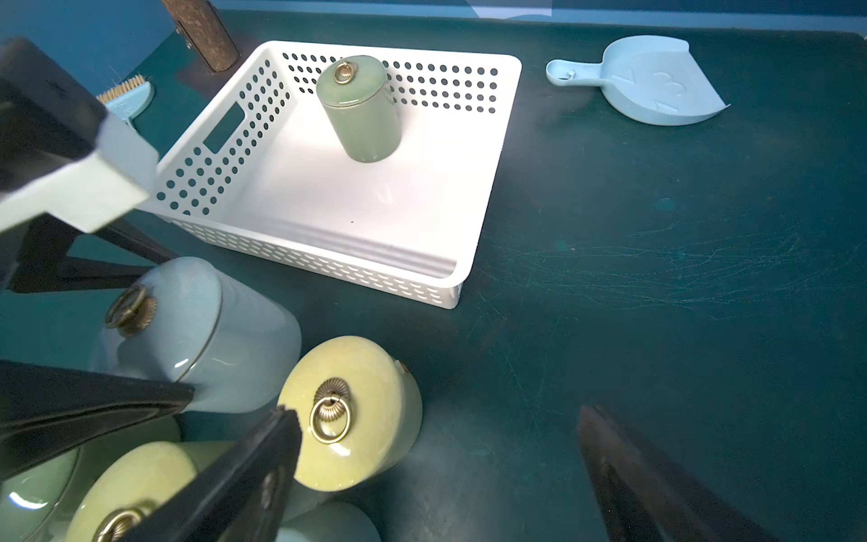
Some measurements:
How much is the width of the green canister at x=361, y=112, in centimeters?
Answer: approx. 7.5 centimeters
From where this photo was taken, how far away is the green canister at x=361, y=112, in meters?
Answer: approx. 0.333 meters
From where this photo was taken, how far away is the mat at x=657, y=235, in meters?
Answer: approx. 0.313 meters
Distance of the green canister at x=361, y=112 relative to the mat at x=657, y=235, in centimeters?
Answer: approx. 33.5 centimeters
